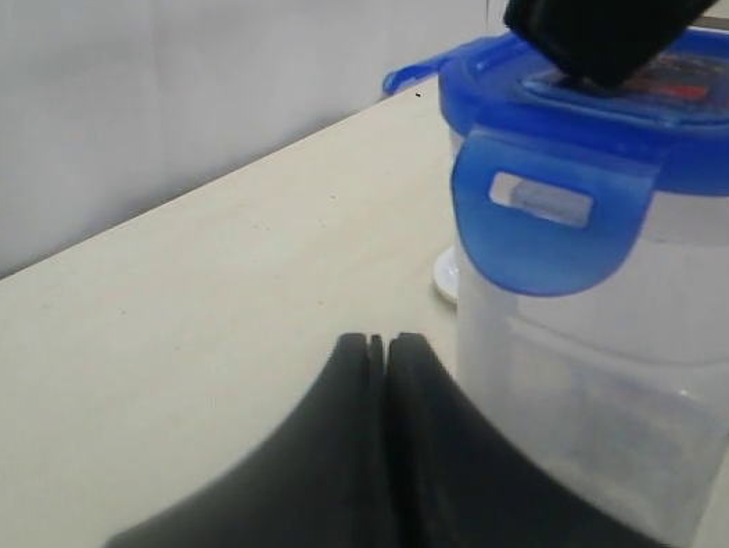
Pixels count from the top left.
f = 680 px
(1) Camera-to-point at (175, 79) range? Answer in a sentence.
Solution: Relative to the camera, the point at (175, 79) sits at a depth of 47.0 centimeters.
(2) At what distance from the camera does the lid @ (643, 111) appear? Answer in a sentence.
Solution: Seen from the camera, the lid @ (643, 111) lies at a depth of 11.9 centimeters.
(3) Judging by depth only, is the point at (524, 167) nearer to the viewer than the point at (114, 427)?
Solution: Yes.
